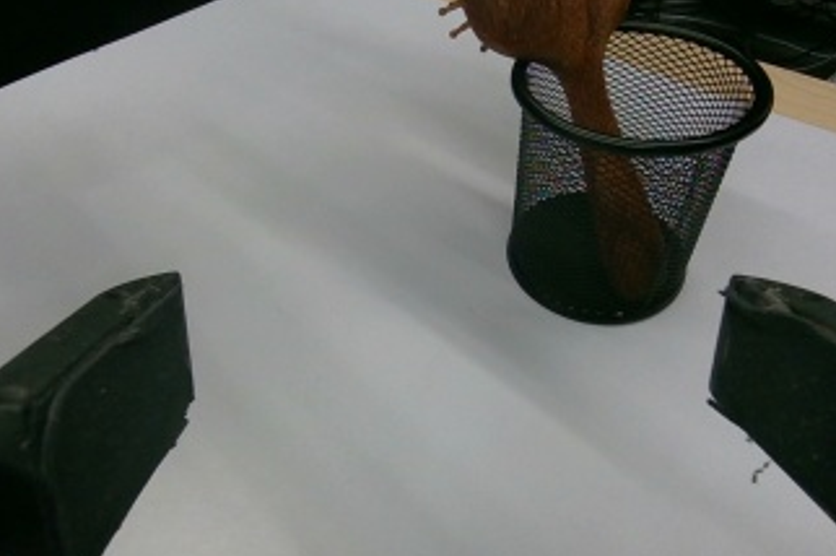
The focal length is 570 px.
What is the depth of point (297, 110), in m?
0.384
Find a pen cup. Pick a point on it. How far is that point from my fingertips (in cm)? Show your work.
Where the fingertips would meet: at (443, 292), depth ≈ 11.2 cm
Pen cup: at (691, 94), depth ≈ 22.3 cm
Ahead = object depth - fingertip depth = 22.3 - 11.2 = 11.1 cm
Right of the fingertips ≈ 10.8 cm
Down from the fingertips ≈ -7.2 cm
Straight-line distance = sqrt(ahead^2 + right^2 + down^2) = sqrt(11.1^2 + 10.8^2 + (-7.2)^2) = 17.1 cm
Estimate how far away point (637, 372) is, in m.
0.231
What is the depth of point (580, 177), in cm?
19.9
